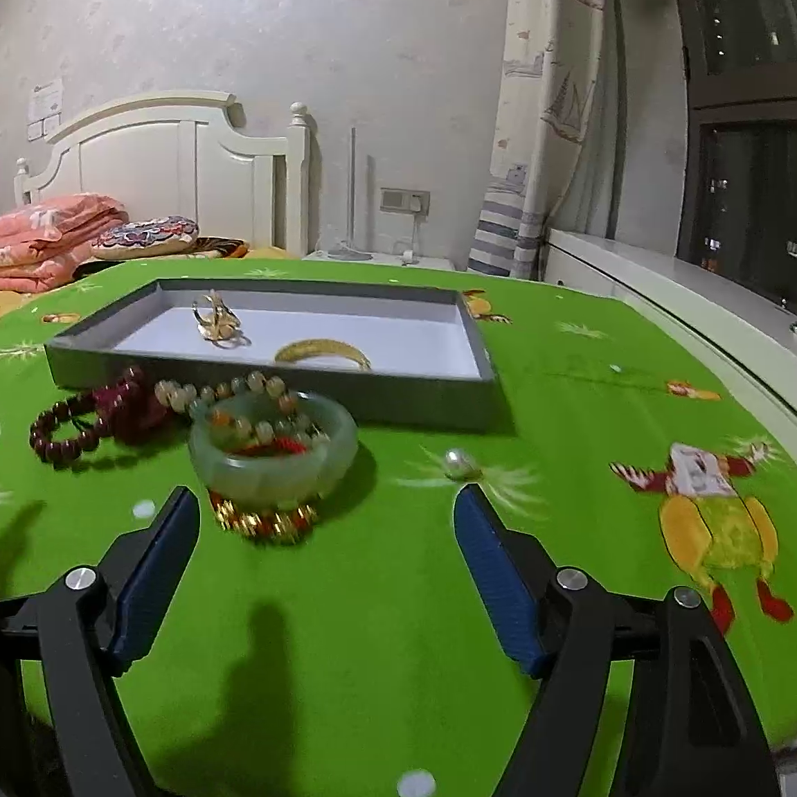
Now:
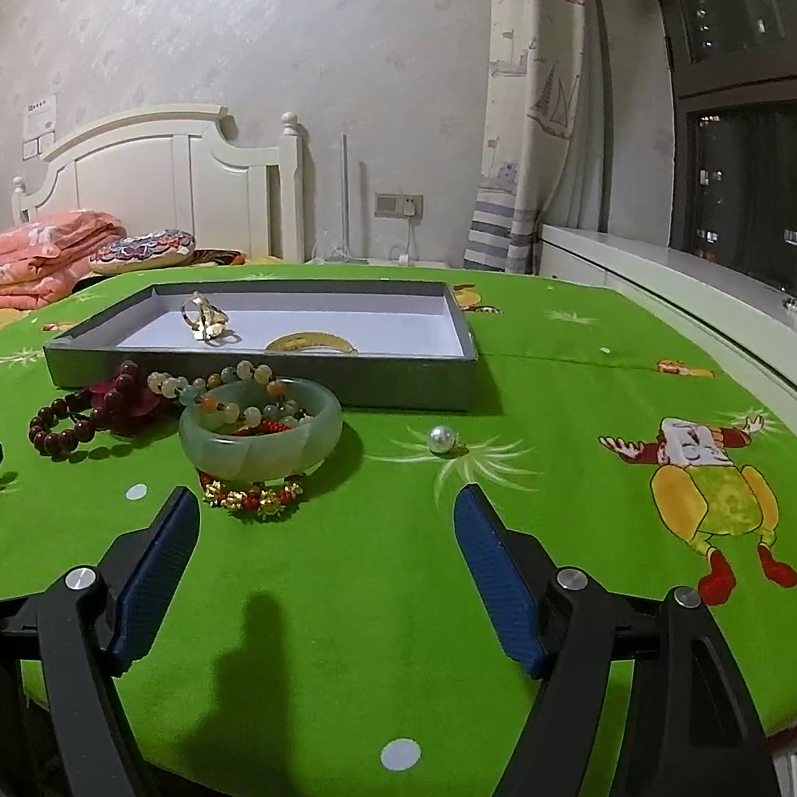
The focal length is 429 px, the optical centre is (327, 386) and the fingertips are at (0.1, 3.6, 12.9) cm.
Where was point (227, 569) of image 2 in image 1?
[239, 592]
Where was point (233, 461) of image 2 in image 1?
[246, 485]
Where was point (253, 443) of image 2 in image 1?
[268, 468]
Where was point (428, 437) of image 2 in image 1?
[443, 459]
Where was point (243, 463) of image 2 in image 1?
[257, 488]
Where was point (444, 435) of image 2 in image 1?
[460, 459]
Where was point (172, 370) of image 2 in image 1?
[180, 376]
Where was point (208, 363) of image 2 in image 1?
[217, 372]
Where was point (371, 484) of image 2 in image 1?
[385, 508]
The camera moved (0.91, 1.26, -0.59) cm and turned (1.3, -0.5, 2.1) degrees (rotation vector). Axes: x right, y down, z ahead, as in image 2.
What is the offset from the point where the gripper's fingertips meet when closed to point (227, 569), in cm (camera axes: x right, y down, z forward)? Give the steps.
Same point in image 1: (239, 592)
Lens distortion: too large to triangulate
Depth by eye ~ 14.0 cm
Right of the camera ~ -3.6 cm
Down from the camera ~ 6.5 cm
Offset = (right, down, depth) - fingertips = (-3.6, 6.5, 14.0) - (0.1, 3.6, 12.9) = (-3.7, 2.9, 1.1) cm
Between the fingers? no
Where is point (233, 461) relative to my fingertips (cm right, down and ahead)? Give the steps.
Same point in image 1: (246, 485)
Lens distortion: small
Corrected for the turn = (246, 485) rotated by (-1.3, 0.5, -2.1) degrees = (253, 498)
Disparity in y = 498 - 461 = 37 px
Pixels from centre = 498 - 386 = 112 px
Depth = (focal length * move down - pixels from centre * move ahead) / disparity = (429 * 1.26 - 112 * (-0.59)) / 37 = (540.54 - (-66.08)) / 37 = 606.62 / 37 = 16.4 cm
Right of the camera = (x - centre x) * depth / focal length = (233 - 327) * 16.4 / 429 = -3.6 cm
Down from the camera = (y - centre y) * depth / focal length = (461 - 386) * 16.4 / 429 = 2.9 cm
Offset = (right, down, depth) - fingertips = (-3.6, 2.9, 16.4) - (0.1, 3.6, 12.9) = (-3.7, -0.7, 3.5) cm
Between the fingers? no
